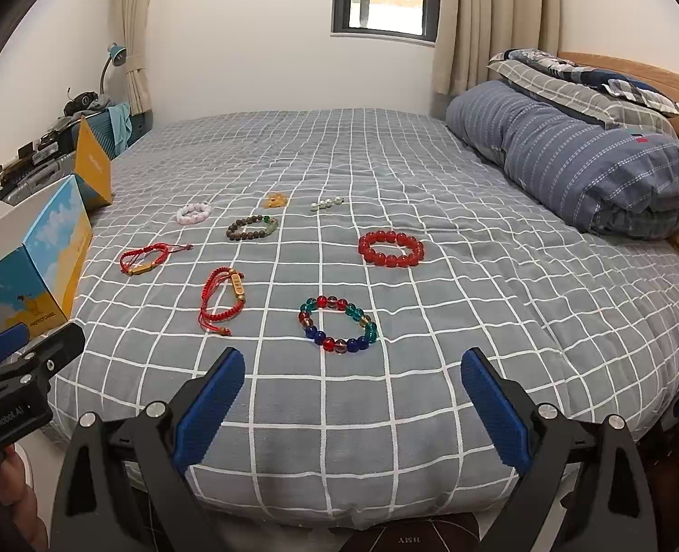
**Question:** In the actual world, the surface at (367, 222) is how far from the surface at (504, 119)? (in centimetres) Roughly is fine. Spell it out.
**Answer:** fifty-nine centimetres

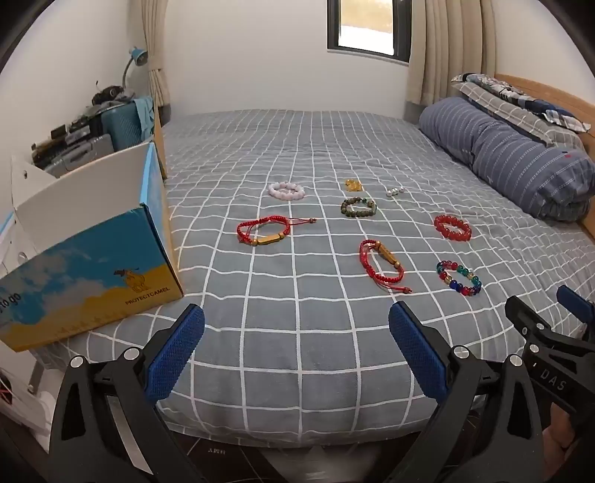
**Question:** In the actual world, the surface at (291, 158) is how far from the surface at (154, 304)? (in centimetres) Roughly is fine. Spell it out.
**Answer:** fifty-two centimetres

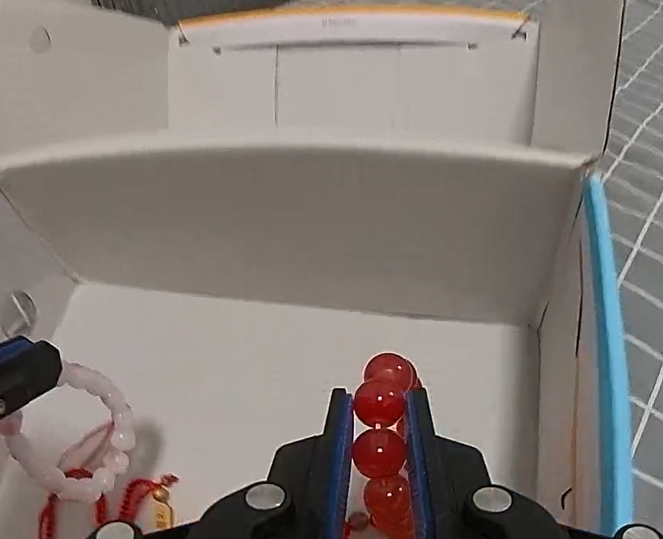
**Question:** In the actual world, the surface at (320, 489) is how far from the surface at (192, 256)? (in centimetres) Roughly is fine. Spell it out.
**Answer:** twenty-one centimetres

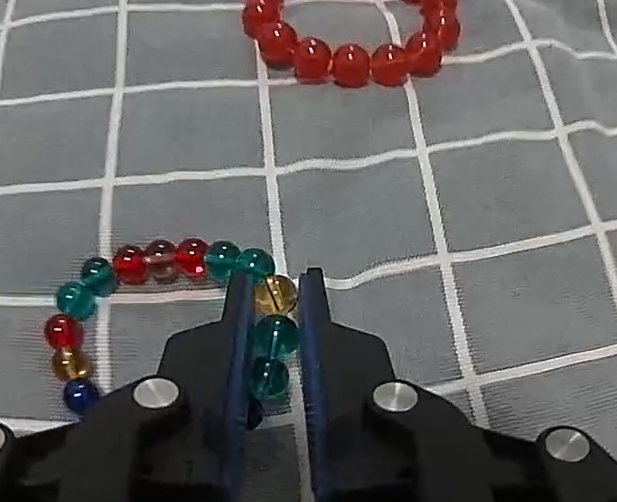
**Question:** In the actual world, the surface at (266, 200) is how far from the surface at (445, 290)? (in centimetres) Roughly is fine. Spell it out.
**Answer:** six centimetres

